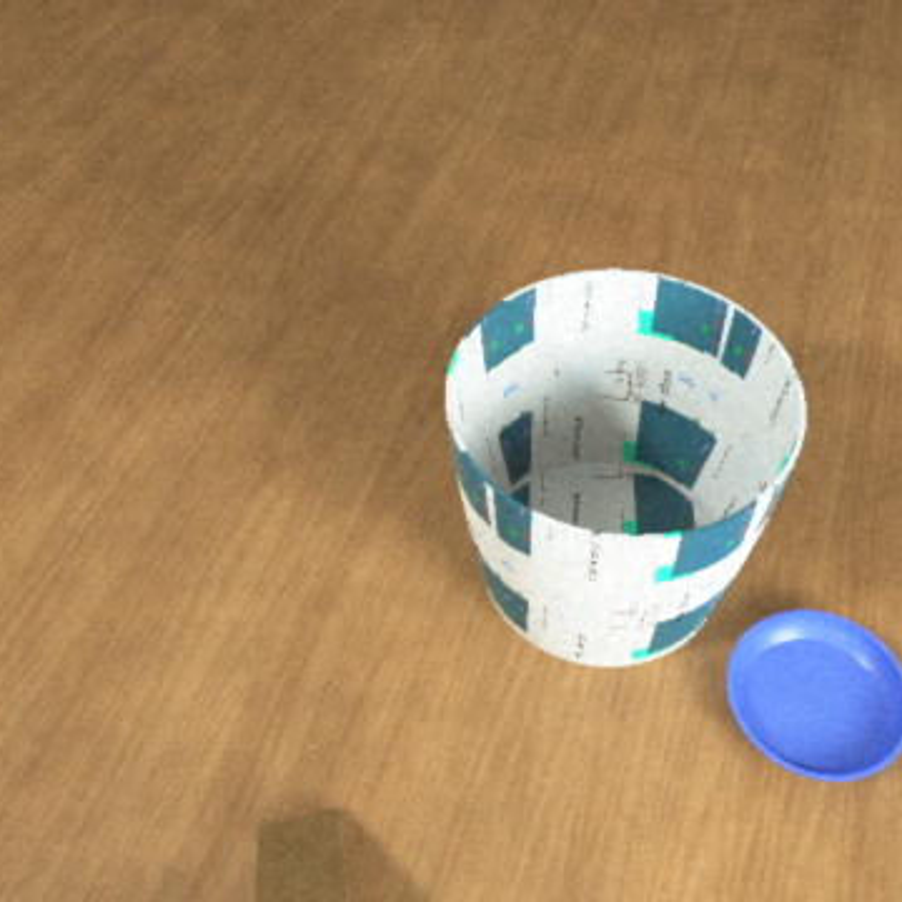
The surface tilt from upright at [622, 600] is 6 degrees.
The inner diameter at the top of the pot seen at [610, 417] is 16.5 cm.
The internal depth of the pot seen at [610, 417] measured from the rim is 14.2 cm.
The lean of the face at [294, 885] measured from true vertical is 54 degrees.
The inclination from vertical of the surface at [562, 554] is 4 degrees.
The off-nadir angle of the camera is 39 degrees.
